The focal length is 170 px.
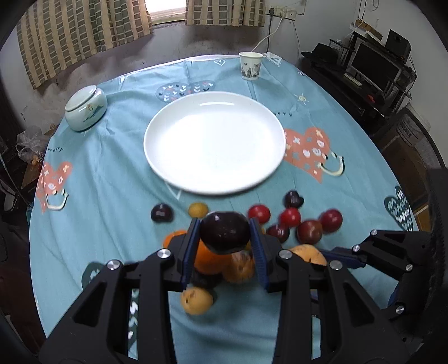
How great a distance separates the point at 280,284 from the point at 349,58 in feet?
5.613

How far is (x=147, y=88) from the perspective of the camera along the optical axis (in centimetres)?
41.9

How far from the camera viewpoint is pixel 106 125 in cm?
34.2

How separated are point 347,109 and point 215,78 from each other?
88.3 centimetres

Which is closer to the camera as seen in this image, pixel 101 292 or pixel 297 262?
pixel 101 292

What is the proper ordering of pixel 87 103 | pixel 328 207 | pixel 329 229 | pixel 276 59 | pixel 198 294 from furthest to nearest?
pixel 276 59
pixel 87 103
pixel 328 207
pixel 329 229
pixel 198 294

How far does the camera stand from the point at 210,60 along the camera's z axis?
52.0 centimetres

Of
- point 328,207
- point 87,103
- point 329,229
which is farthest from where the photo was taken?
point 87,103

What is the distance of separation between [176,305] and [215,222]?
0.160 meters

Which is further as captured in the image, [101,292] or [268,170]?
[268,170]

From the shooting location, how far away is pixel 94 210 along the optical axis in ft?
0.759

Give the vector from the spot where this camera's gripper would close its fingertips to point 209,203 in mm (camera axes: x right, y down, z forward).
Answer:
(-23, 3, 125)

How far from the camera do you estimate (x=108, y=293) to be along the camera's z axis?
4.5 cm

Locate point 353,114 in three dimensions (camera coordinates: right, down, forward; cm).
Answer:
(78.6, -38.6, 77.7)

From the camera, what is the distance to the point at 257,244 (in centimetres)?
9.3

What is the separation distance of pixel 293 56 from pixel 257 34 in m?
0.370

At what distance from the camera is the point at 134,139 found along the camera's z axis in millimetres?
319

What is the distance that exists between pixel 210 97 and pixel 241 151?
156mm

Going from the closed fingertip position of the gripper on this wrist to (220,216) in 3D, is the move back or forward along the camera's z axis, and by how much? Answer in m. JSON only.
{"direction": "back", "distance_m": 0.019}

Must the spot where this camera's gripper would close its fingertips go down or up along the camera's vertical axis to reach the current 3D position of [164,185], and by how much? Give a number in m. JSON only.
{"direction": "up", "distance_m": 0.022}

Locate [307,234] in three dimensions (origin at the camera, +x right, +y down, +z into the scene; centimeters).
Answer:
(11.4, 7.8, 20.6)

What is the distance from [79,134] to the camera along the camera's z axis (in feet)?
1.094

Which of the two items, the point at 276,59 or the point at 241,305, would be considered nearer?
the point at 241,305

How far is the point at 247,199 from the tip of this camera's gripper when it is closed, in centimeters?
13.5

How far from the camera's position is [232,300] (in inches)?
7.16

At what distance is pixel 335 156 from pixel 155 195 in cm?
36.6

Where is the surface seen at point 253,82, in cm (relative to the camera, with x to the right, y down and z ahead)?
(8.8, -28.6, 45.2)
